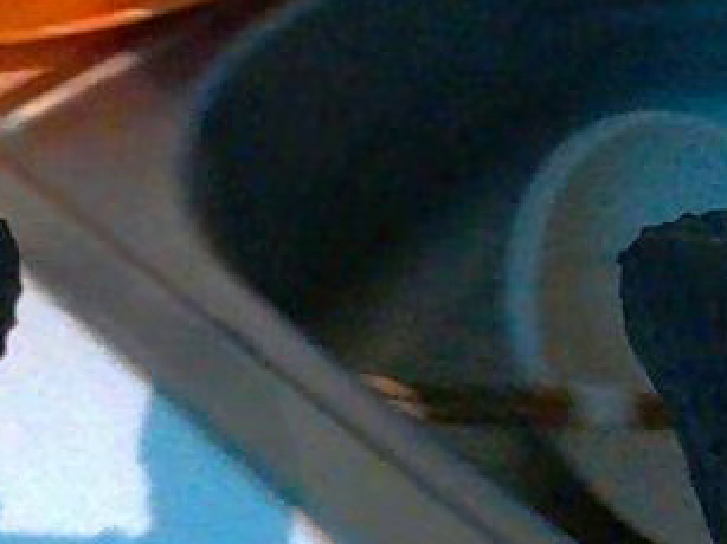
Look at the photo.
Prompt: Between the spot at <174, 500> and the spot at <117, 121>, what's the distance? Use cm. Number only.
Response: 14.9

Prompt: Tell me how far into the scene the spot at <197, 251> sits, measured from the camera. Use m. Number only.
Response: 0.258

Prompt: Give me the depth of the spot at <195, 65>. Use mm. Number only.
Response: 328

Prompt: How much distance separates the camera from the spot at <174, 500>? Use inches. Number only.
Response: 7.9

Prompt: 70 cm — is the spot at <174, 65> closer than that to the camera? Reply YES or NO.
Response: YES.

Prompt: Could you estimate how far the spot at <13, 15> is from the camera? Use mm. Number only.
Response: 344

